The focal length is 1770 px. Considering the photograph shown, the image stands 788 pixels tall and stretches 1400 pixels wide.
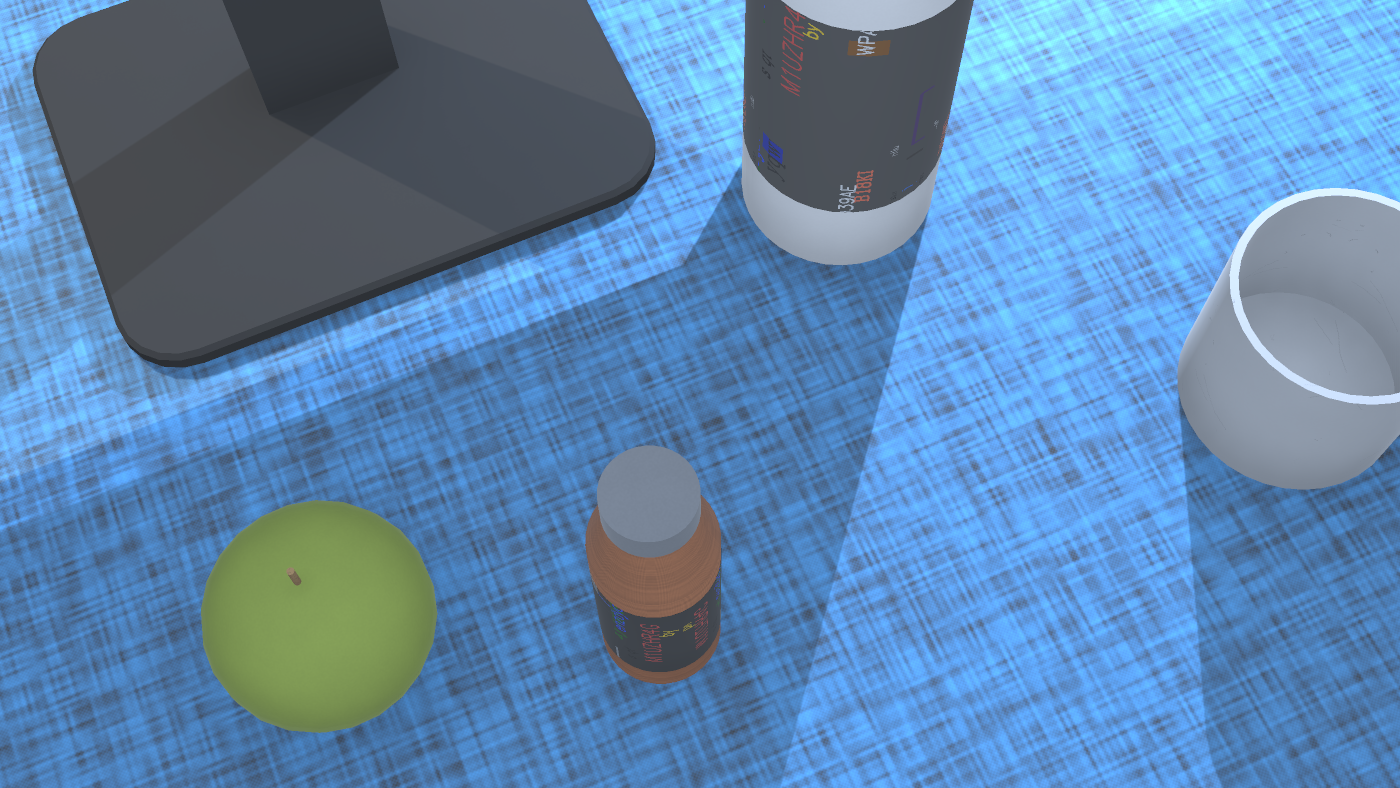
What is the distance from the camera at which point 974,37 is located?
0.730 meters

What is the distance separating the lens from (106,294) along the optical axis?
0.674 meters

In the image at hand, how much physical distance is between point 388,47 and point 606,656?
259 millimetres

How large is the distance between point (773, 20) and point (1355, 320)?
0.263 metres

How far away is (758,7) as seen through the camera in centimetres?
57.4

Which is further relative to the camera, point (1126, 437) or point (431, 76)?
point (431, 76)

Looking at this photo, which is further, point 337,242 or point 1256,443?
point 337,242

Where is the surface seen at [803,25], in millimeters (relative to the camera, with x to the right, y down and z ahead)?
(33, -116, 557)

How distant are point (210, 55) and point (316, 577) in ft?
0.863

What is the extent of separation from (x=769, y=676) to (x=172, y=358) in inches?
9.94

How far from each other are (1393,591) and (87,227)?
0.505m

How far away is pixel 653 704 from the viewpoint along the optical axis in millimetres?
614

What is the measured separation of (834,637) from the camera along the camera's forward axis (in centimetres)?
62.3

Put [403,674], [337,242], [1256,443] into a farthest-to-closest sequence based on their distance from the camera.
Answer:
[337,242] → [1256,443] → [403,674]

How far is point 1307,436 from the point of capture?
1.985 ft

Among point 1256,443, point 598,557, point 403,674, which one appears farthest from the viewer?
point 1256,443

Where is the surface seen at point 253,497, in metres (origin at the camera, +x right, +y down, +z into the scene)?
(-0.164, 0.038, 0.647)

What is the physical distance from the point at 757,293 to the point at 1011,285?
0.322 ft

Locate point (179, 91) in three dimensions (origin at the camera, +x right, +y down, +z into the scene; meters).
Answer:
(-0.209, -0.122, 0.710)

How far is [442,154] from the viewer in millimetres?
697

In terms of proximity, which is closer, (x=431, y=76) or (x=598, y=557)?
(x=598, y=557)

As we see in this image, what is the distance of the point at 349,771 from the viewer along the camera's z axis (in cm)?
60.5

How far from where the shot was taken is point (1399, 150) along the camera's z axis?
0.705 m
